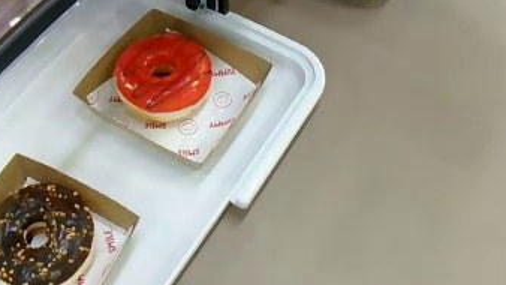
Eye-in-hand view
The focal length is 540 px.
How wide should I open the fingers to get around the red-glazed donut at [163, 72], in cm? 8.8 centimetres
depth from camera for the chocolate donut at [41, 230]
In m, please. 0.418 metres
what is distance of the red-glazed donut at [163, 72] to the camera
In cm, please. 50.3 centimetres
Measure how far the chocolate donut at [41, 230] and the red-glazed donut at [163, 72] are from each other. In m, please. 0.185 metres
